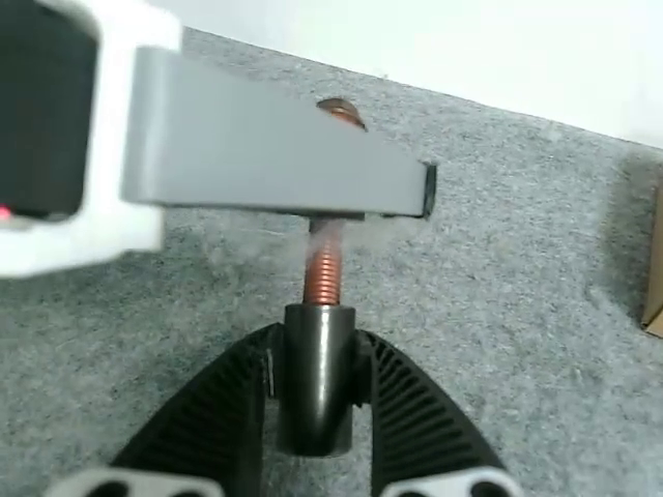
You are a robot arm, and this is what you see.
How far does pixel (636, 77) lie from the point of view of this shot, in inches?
Pixel (636, 77) is at a depth of 13.9 inches.

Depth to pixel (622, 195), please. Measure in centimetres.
The camera sees pixel (622, 195) at a depth of 32.5 centimetres.

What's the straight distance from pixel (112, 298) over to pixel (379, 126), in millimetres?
The real-world distance between pixel (112, 298) and pixel (379, 126) is approximately 236 millimetres.

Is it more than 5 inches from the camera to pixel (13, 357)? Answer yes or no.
Yes.

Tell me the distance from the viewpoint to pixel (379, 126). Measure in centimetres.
Measured from the camera, pixel (379, 126) is 37.4 centimetres away.

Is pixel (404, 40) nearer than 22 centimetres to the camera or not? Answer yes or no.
No.

